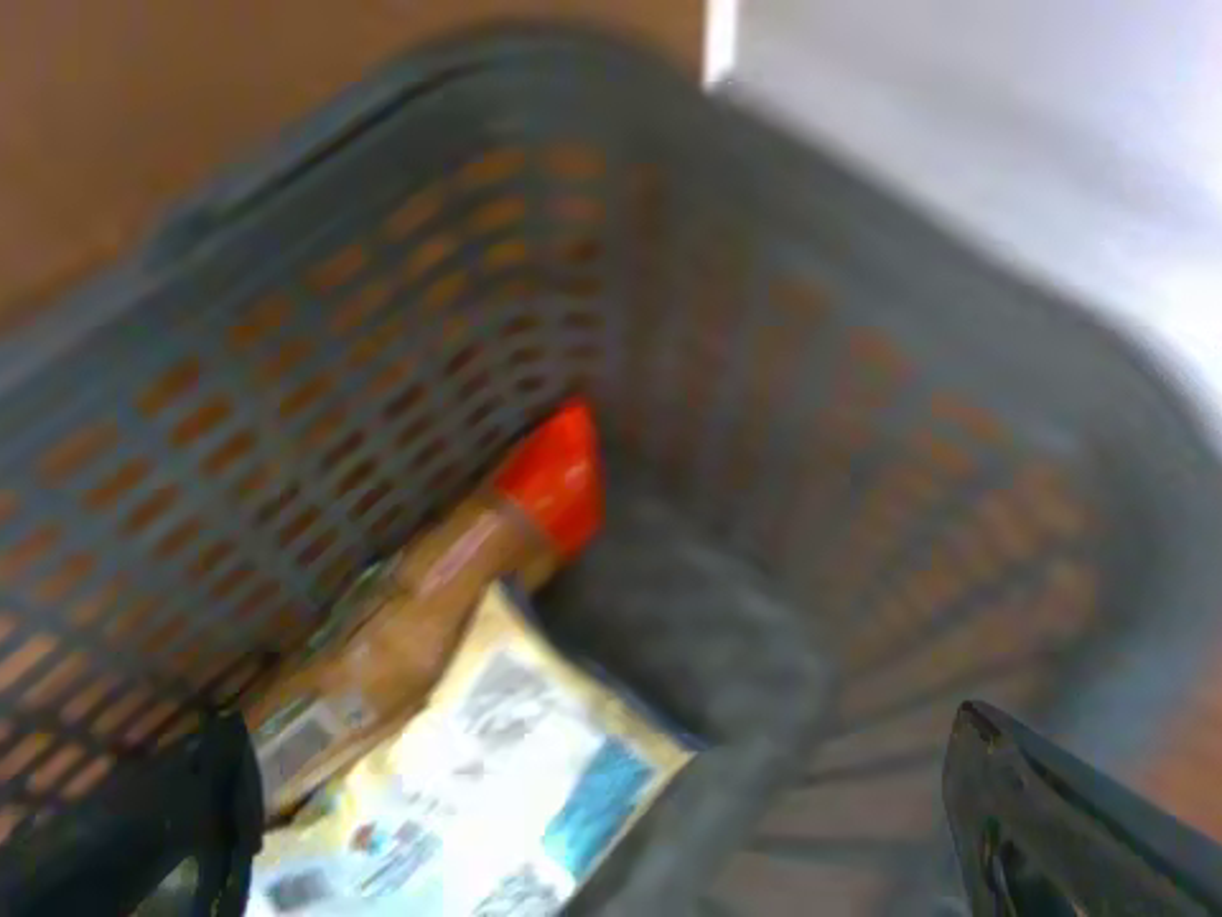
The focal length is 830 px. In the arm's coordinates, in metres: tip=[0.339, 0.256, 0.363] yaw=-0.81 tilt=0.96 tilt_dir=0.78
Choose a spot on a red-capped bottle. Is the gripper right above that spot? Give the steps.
Red-capped bottle: at (518, 497)
Spot straight below the gripper: (624, 878)
Gap right in the picture: about -0.056 m
Gap up in the picture: about 0.178 m
Picture right, in the arm's axes = (cos(yaw), sin(yaw)) = (cos(-0.81), sin(-0.81)) = (0.689, -0.724)
Picture up, in the arm's axes = (-sin(yaw), cos(yaw)) = (0.724, 0.689)
Move = gap right * picture right + gap up * picture up = -0.056 * (0.689, -0.724) + 0.178 * (0.724, 0.689) = (0.090, 0.163) m
New position = tip + move = (0.339, 0.256) + (0.090, 0.163) = (0.429, 0.419) m
Distance to move = sqrt(0.090^2 + 0.163^2) = 0.186 m
Lined up (within 0.02 m)? 0.186 >= 0.02, so no
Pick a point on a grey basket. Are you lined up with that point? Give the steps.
Grey basket: at (861, 357)
Spot straight below the gripper: (624, 878)
Gap right in the picture: about 0.087 m
Gap up in the picture: about 0.161 m
Picture right, in the arm's axes = (cos(yaw), sin(yaw)) = (cos(-0.81), sin(-0.81)) = (0.689, -0.724)
Picture up, in the arm's axes = (-sin(yaw), cos(yaw)) = (0.724, 0.689)
Move = gap right * picture right + gap up * picture up = 0.087 * (0.689, -0.724) + 0.161 * (0.724, 0.689) = (0.177, 0.048) m
New position = tip + move = (0.339, 0.256) + (0.177, 0.048) = (0.516, 0.304) m
Distance to move = sqrt(0.177^2 + 0.048^2) = 0.183 m
Lined up (within 0.02 m)? 0.183 >= 0.02, so no
